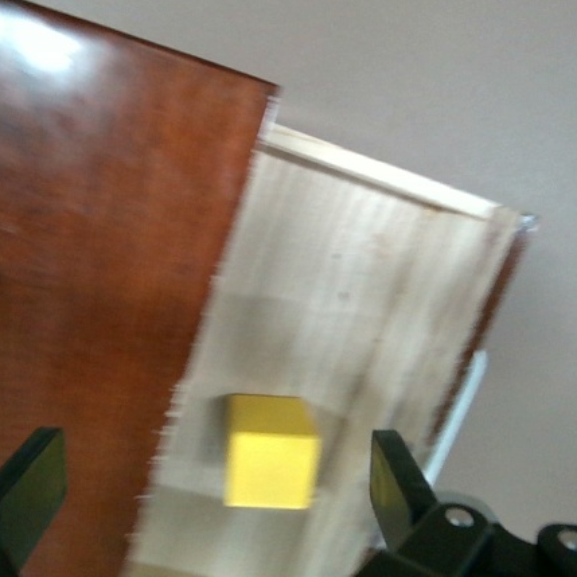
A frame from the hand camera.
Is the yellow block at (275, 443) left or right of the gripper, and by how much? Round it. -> 1 inch to the right
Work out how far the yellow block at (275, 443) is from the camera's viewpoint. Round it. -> 12 inches
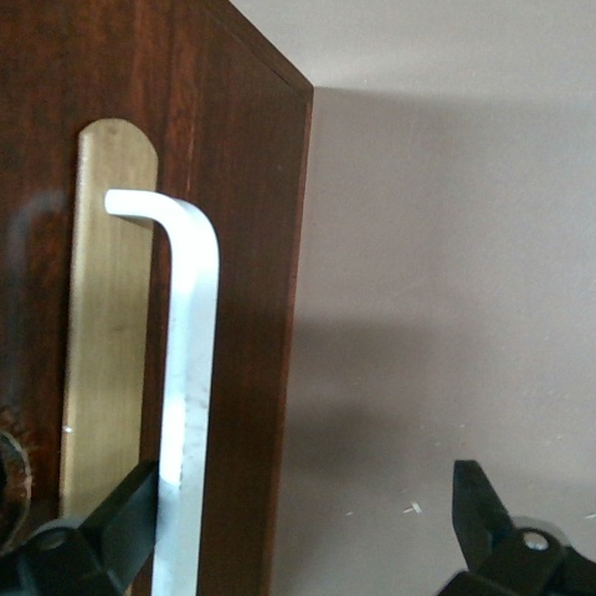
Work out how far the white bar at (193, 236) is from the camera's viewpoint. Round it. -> 5 inches
